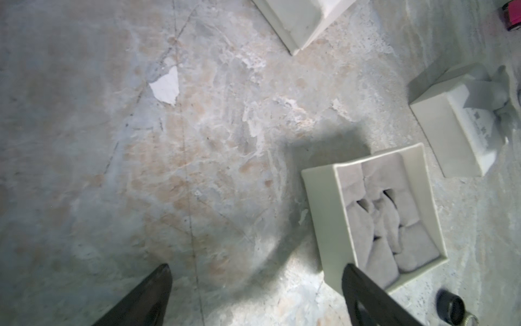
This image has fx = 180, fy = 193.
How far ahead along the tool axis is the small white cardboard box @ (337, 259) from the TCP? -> Approximately 1.0 cm
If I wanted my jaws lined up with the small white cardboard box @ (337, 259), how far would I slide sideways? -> Right: 4.7 cm
